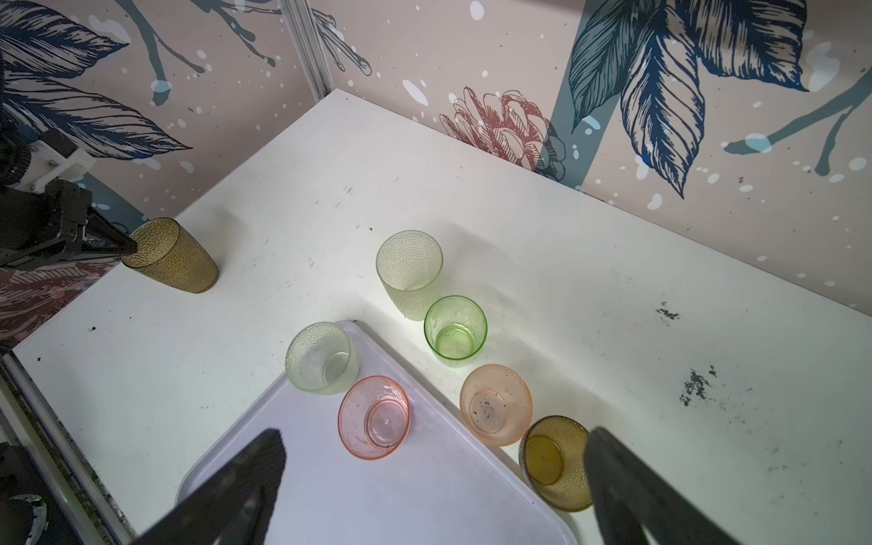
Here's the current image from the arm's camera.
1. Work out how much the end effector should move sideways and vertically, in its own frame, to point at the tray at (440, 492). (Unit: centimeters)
right 0.9cm, down 27.7cm
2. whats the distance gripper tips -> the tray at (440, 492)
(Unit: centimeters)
about 30.9cm
